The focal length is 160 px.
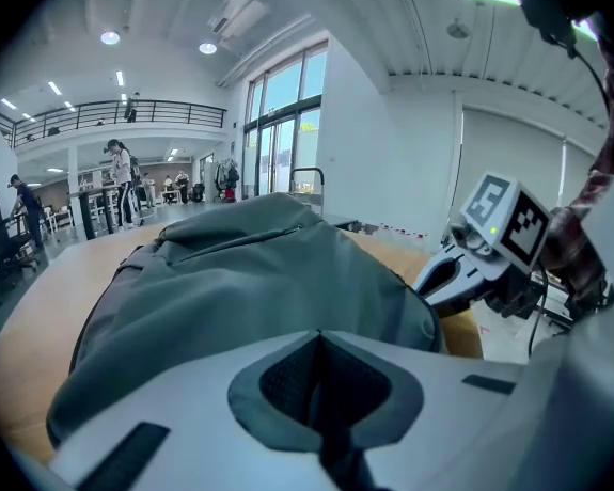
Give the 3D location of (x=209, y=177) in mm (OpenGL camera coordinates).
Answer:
(-3830, 2664, -5617)

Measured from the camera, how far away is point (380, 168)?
2.317 m

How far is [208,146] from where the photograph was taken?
5661 millimetres

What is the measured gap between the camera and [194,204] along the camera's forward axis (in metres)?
5.395

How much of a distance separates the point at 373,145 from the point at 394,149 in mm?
368

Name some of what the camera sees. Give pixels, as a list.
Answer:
- grey fabric (245, 286)

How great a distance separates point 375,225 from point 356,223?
359mm

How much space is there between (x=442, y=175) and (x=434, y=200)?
1.245 feet

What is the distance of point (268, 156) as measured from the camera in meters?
4.355

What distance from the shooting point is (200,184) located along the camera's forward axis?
592.5 cm

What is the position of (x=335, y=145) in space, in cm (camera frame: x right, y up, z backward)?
(51.4, 186.6, -270.0)

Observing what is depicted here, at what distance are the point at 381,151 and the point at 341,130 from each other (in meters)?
0.878

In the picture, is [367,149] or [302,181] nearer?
[367,149]

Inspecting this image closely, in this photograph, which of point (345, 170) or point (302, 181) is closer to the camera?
point (345, 170)

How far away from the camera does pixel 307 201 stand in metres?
2.031

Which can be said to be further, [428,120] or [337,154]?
[337,154]

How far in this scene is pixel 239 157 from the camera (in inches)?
198.47

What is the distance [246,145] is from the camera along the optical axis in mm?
4929
